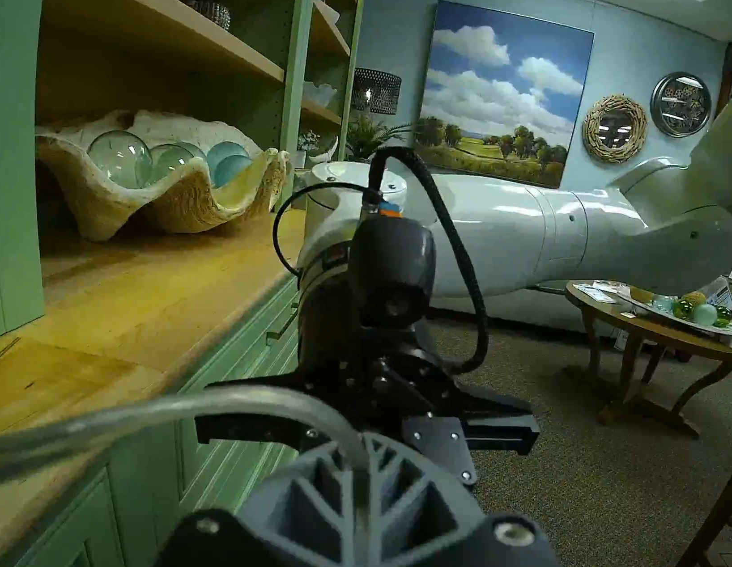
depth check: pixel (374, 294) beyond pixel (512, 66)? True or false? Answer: False
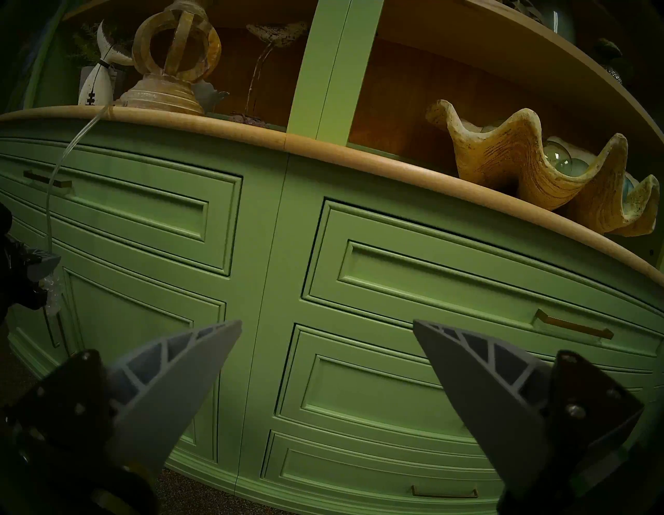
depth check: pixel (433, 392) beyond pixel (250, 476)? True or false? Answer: False
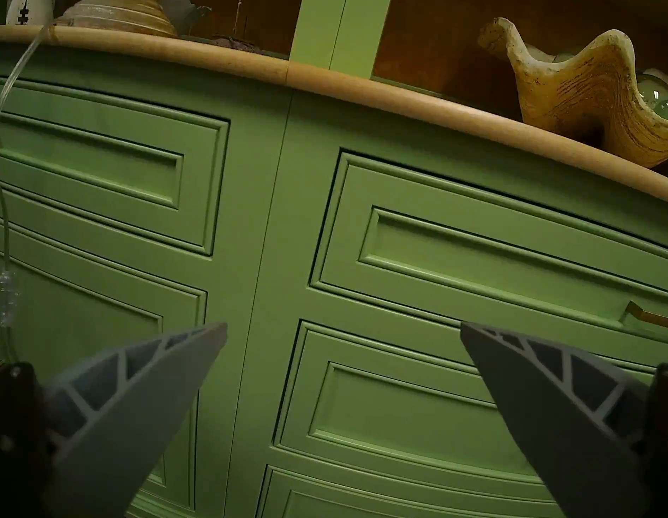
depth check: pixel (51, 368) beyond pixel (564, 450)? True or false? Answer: True
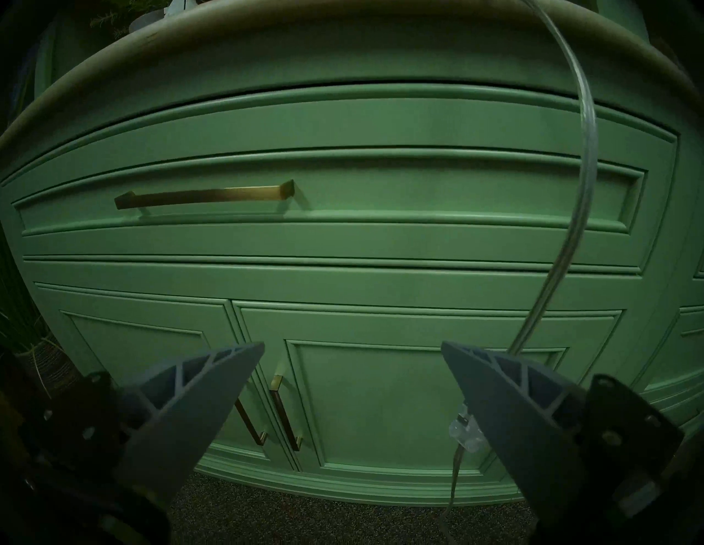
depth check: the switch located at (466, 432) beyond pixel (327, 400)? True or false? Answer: False
